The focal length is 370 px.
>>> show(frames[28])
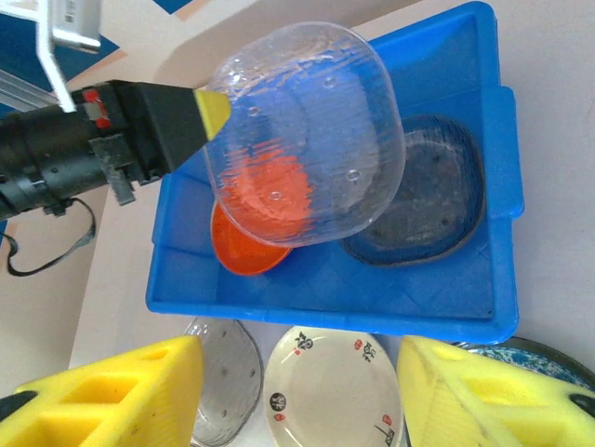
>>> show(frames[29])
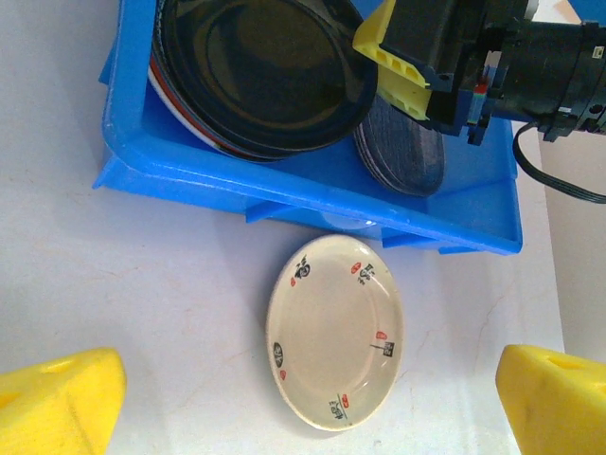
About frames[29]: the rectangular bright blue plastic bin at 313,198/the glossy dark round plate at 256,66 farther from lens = The glossy dark round plate.
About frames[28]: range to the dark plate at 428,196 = 13.0 inches.
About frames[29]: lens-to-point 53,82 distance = 8.2 inches.
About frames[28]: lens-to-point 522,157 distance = 12.2 inches.
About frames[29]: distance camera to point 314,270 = 12.0 inches.
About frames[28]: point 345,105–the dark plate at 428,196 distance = 5.0 inches.
